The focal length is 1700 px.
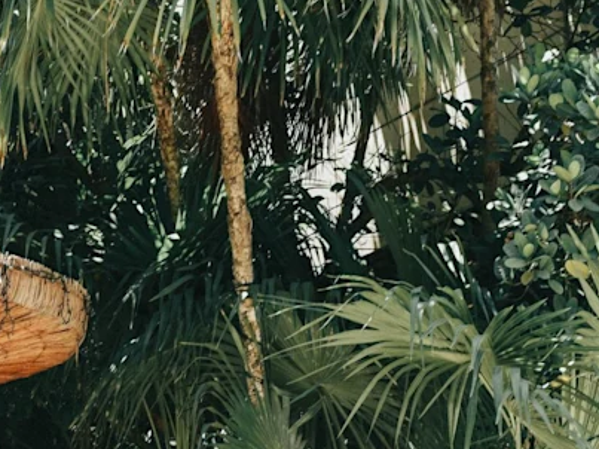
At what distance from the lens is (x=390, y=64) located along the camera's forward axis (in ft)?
28.7

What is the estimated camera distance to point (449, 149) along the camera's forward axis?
9.65 meters

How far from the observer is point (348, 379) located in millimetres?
7339

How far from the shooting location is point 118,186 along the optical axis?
9172mm

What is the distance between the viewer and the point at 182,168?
369 inches

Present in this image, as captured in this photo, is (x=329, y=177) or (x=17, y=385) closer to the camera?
(x=17, y=385)

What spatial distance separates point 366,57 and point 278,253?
108cm

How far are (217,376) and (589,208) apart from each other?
5.97 feet

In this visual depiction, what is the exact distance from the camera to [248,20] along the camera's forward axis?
343 inches

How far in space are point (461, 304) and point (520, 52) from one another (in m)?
2.82

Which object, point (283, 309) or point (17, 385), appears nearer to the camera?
point (283, 309)

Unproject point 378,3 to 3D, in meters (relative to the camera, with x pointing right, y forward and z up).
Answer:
(0.35, 7.64, 0.98)

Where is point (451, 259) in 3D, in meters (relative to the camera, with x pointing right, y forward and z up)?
(0.73, 8.30, -0.17)

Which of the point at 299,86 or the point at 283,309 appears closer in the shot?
the point at 283,309

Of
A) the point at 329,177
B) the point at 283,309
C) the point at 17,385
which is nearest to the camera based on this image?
the point at 283,309

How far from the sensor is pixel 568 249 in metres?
7.64

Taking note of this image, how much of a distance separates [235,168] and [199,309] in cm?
68

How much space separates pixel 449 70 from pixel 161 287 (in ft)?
5.81

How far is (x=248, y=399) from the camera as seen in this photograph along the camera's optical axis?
7.35 m

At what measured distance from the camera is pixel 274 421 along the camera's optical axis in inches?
281

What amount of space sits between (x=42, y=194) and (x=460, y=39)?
2.34m

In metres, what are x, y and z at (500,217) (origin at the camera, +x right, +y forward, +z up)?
(1.01, 8.73, 0.03)

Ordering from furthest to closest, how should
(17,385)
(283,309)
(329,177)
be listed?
(329,177) → (17,385) → (283,309)
